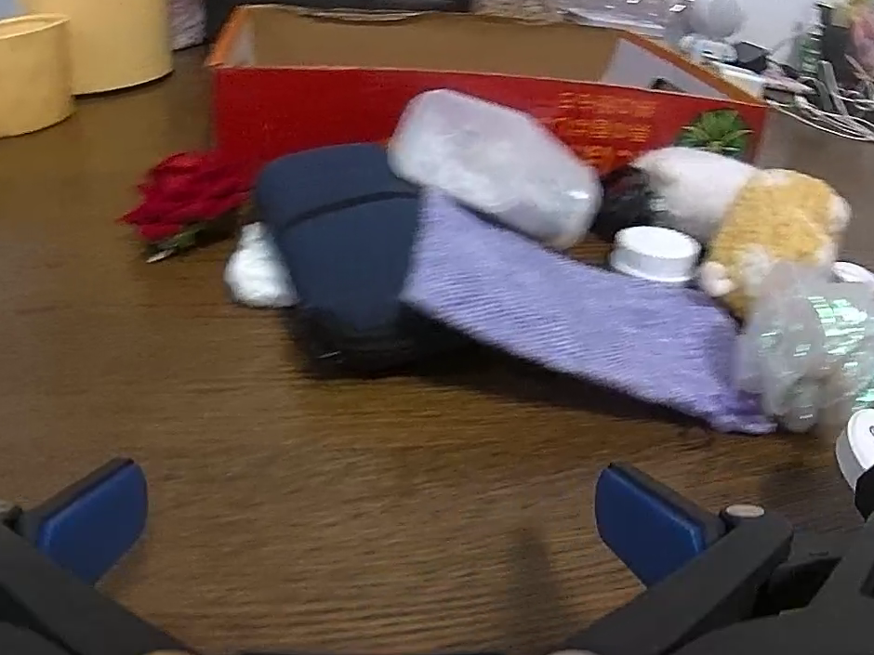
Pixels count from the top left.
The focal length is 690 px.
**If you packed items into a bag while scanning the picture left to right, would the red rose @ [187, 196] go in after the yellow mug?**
yes

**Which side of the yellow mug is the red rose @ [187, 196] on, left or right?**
right

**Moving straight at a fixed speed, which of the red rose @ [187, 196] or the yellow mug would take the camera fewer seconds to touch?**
the red rose

